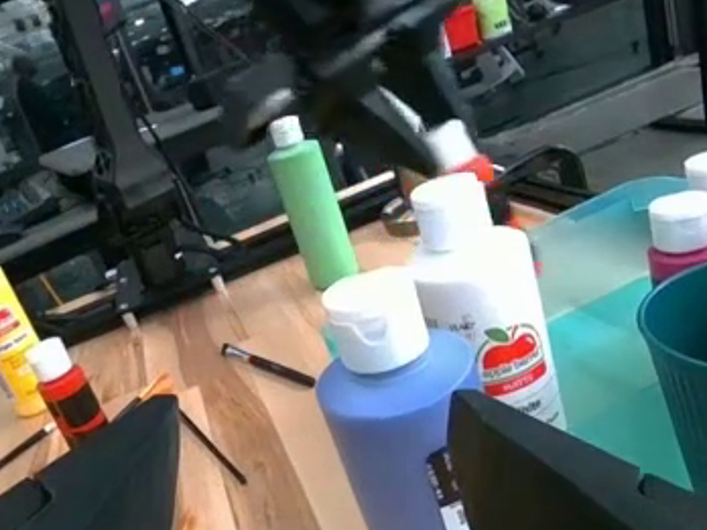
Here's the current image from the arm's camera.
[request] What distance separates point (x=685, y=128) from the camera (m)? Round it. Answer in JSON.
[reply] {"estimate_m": 3.3}
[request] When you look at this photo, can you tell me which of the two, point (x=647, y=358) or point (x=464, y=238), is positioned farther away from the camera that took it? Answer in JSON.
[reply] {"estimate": "point (x=647, y=358)"}
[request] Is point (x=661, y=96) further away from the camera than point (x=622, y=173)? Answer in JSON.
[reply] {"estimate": true}
